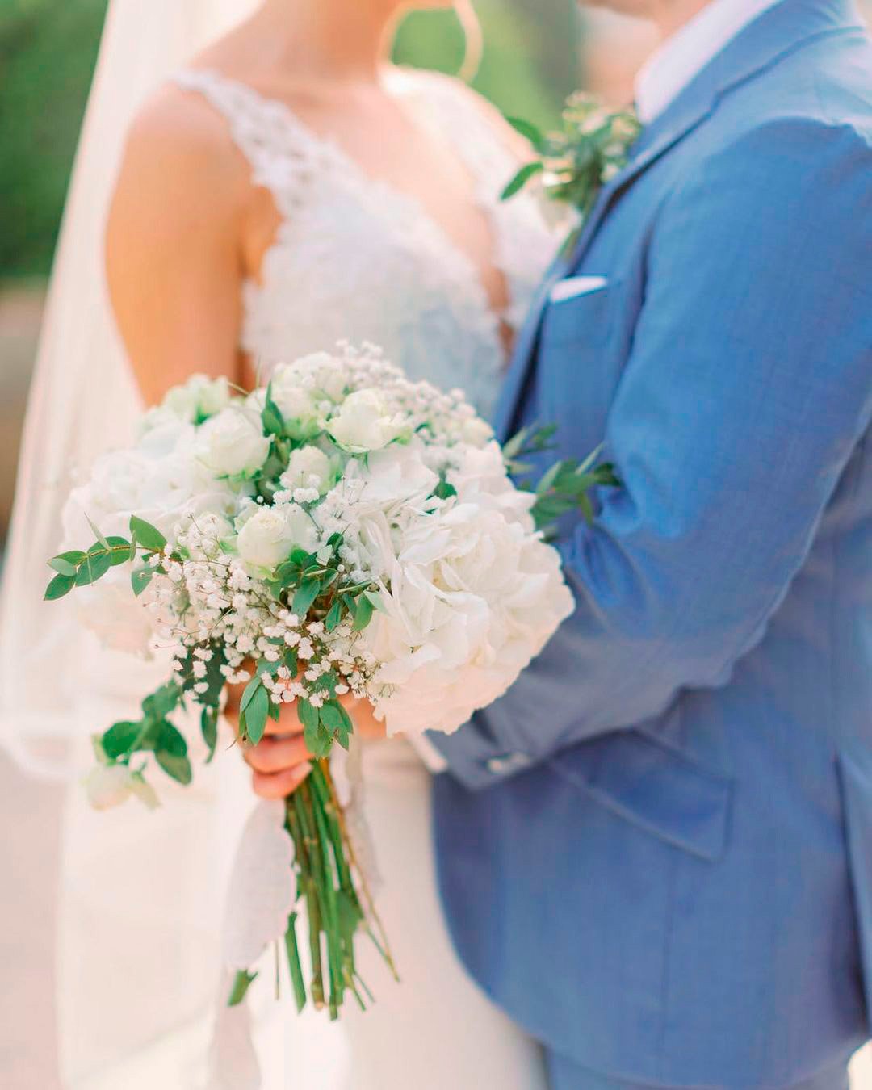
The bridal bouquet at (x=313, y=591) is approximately 29.4 centimetres in width.
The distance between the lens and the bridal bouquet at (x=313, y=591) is 90.4 centimetres.
